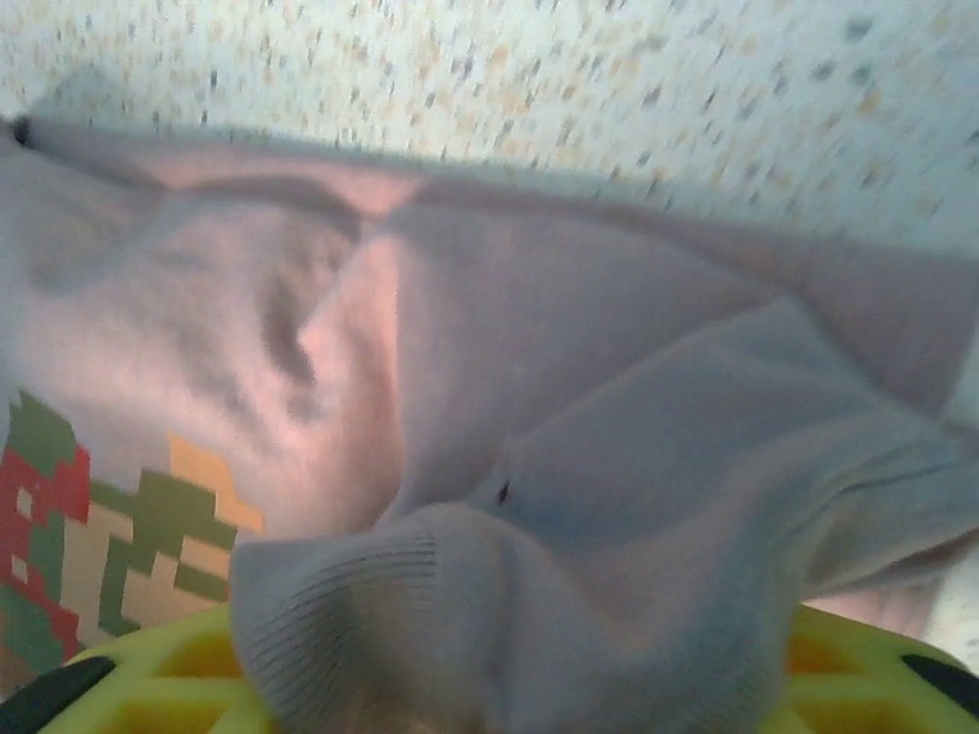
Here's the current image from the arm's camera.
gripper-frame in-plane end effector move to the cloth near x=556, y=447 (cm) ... right by 0.9; up by 1.6
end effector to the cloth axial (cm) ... 1.8
